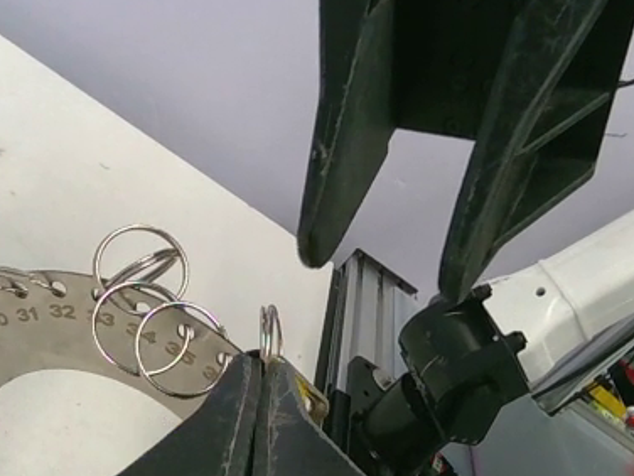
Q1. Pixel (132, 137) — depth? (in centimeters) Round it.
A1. 68 centimeters

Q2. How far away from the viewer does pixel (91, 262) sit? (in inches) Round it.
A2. 19 inches

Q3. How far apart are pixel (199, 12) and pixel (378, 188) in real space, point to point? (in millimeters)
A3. 266 millimeters

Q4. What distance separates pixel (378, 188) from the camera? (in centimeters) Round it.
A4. 76 centimeters

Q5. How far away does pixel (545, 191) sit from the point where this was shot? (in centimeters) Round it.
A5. 19 centimeters

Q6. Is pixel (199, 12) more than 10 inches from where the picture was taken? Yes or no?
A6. yes

